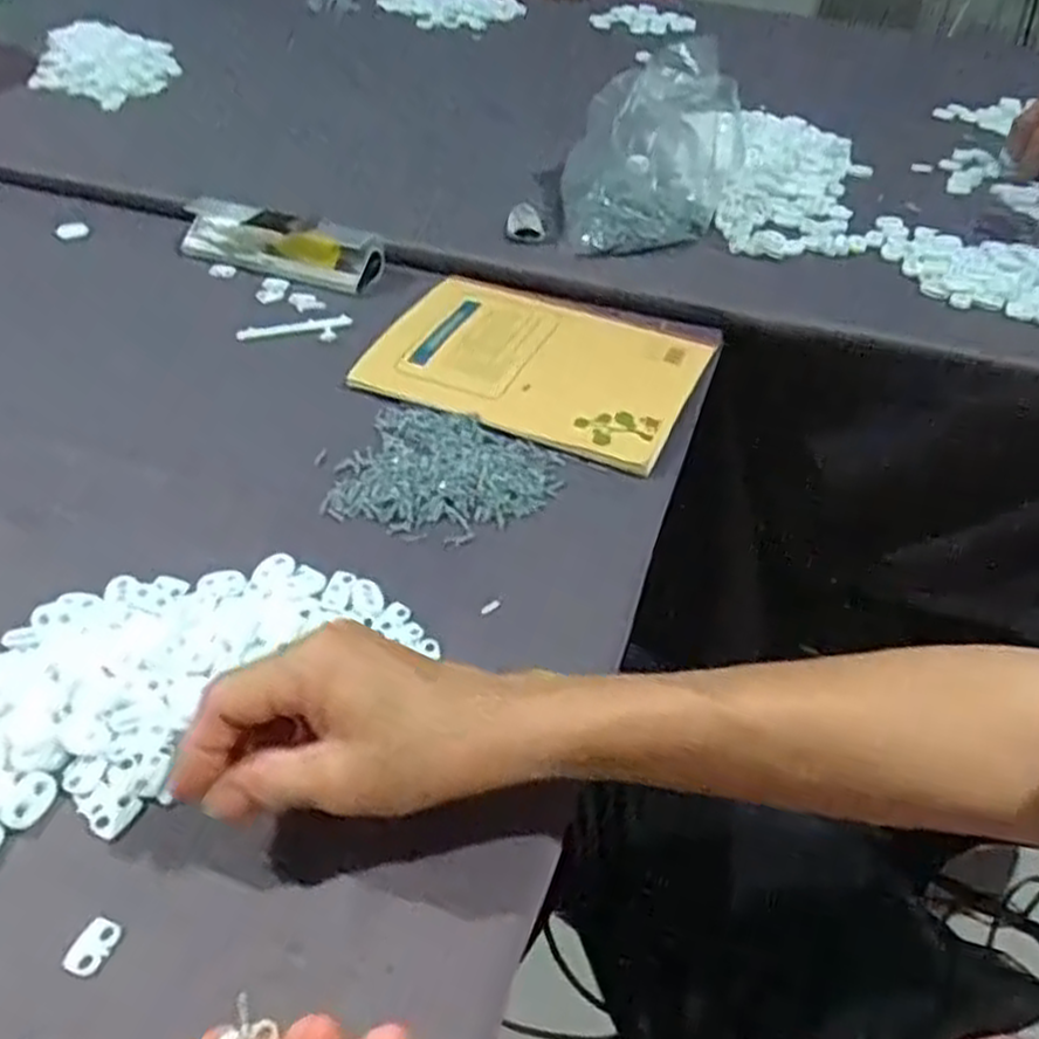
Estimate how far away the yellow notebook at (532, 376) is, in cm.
61.5
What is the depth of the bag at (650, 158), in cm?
74.1
